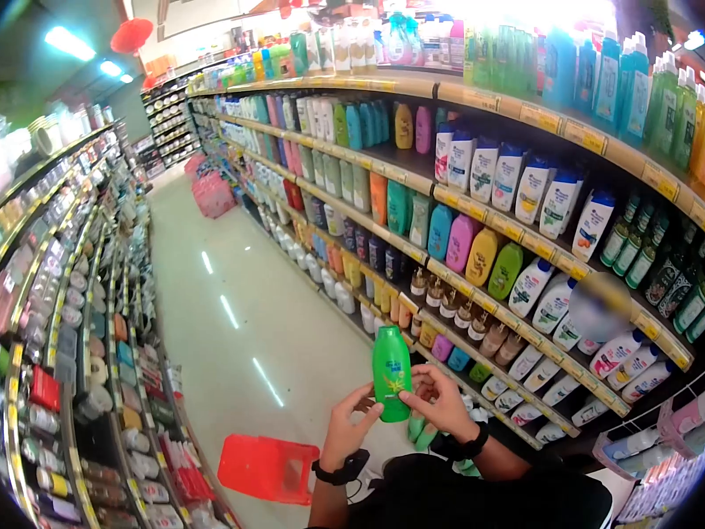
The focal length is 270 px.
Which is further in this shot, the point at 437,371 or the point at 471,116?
the point at 471,116

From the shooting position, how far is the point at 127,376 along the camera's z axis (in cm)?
102.7

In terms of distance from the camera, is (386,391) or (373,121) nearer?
(386,391)

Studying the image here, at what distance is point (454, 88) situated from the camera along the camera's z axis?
0.479 metres

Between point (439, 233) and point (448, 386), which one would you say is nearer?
point (448, 386)

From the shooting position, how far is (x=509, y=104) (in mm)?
392

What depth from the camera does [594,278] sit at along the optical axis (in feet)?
1.416

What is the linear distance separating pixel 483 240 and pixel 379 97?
2.011 feet

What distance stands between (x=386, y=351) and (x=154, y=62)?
28.439 ft

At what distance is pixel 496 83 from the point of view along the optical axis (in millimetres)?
413

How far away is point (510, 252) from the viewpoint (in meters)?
0.627

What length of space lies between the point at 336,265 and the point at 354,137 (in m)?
0.909

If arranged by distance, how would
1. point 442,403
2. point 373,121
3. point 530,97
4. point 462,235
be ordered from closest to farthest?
1. point 442,403
2. point 530,97
3. point 462,235
4. point 373,121

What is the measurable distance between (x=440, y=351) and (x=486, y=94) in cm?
108.9

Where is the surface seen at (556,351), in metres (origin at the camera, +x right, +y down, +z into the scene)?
(0.583, 0.254, 0.583)

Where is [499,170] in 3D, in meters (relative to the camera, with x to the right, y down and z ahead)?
(0.342, -0.213, 0.534)

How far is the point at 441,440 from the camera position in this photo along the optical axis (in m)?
0.383

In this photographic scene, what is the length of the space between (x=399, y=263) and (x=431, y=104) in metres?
0.627

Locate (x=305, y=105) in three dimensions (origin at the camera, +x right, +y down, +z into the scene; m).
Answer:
(-0.195, -0.666, 0.987)

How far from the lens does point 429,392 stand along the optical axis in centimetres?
41.9

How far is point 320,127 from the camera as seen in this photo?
989 mm

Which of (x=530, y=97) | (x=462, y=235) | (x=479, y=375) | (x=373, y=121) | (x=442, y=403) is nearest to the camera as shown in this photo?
(x=442, y=403)

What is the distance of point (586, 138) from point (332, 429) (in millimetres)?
663
